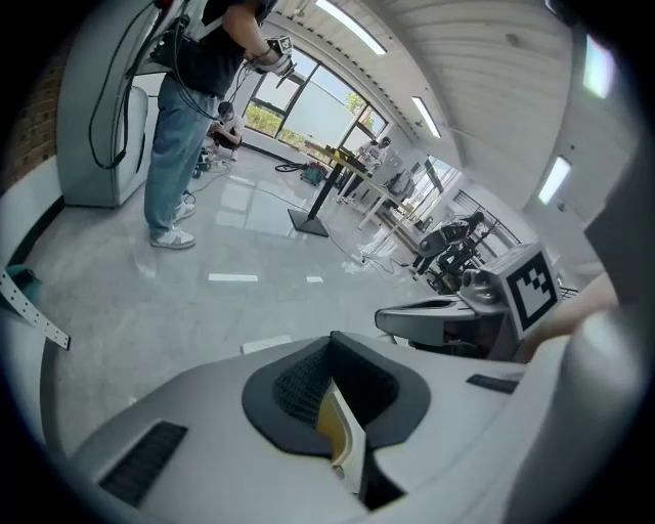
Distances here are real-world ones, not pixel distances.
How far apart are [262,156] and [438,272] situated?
15.251ft

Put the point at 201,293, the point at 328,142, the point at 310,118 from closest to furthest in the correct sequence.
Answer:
the point at 201,293, the point at 310,118, the point at 328,142

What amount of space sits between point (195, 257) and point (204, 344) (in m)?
0.463

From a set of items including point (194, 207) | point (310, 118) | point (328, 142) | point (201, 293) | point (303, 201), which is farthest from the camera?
point (328, 142)

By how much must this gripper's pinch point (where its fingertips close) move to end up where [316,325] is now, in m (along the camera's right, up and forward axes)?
(-0.079, -0.309, 0.702)

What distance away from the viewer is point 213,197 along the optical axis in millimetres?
1069

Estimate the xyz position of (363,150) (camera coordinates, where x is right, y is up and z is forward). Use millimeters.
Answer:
(676, 2169, 2655)

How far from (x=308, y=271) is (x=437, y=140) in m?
4.859

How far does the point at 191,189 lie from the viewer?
0.971 meters

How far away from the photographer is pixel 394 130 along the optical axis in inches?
143.16

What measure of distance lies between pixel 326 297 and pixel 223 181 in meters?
1.532

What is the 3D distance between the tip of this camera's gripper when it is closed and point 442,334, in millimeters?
88

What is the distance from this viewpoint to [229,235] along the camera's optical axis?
2.983 feet

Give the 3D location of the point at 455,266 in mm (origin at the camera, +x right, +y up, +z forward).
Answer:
(2445, -122, 2512)

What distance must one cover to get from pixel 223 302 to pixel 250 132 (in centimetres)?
365.2

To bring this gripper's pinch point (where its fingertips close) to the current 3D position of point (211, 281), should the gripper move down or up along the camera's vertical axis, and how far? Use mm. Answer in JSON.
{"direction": "down", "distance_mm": 53}

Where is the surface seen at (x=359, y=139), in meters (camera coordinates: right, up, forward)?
(0.860, 3.455, 3.727)

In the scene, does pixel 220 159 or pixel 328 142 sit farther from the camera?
pixel 328 142

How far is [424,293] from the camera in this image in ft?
6.890

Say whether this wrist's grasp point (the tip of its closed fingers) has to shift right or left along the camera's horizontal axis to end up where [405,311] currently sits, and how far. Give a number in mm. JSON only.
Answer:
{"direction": "right", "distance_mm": 65}

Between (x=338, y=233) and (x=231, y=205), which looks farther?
(x=338, y=233)

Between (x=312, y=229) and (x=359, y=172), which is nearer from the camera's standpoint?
(x=359, y=172)

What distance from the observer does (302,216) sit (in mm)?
1592

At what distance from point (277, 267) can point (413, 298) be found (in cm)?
165.2

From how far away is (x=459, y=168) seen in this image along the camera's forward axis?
3227 mm

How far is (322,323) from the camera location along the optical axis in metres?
0.841

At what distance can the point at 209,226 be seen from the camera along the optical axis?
0.856m
